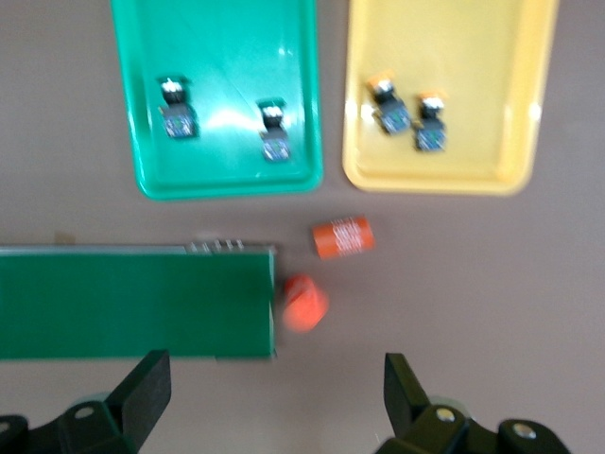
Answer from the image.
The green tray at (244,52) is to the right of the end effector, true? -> no
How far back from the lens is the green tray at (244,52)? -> about 48.9 centimeters
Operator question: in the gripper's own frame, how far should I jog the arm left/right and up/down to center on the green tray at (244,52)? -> 6.7 centimeters to the left, then 25.7 centimeters up
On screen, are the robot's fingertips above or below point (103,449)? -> above
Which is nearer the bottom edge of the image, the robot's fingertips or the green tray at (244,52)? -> the robot's fingertips
